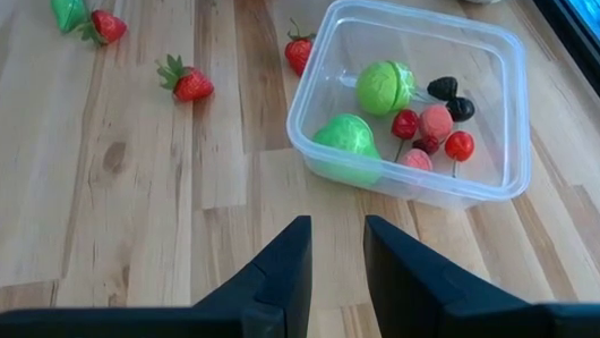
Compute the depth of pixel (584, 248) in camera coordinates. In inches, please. 11.4
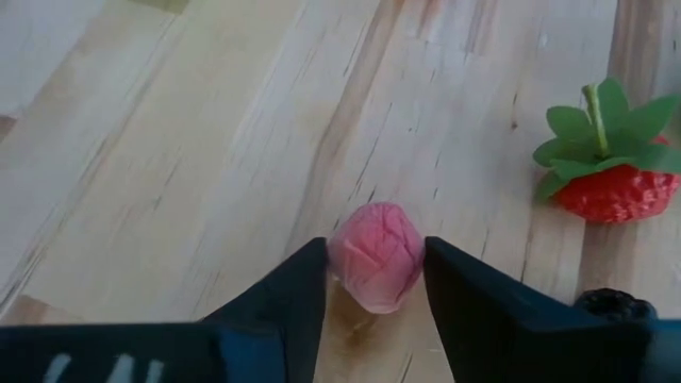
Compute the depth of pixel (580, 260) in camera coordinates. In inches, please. 4.4
